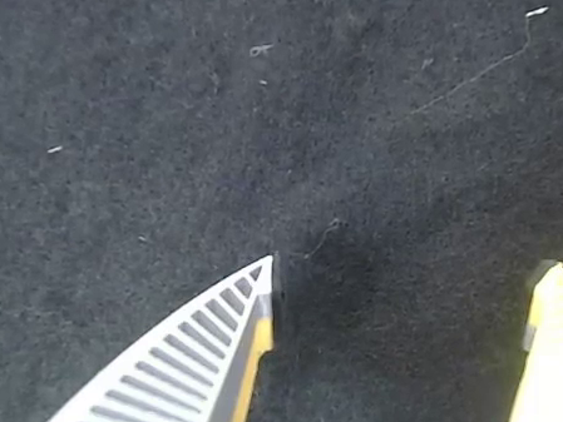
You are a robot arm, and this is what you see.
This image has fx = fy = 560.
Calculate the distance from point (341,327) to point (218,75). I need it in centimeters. 6.9 cm
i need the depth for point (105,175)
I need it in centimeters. 14.4 cm
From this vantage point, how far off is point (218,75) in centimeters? 13.9 cm
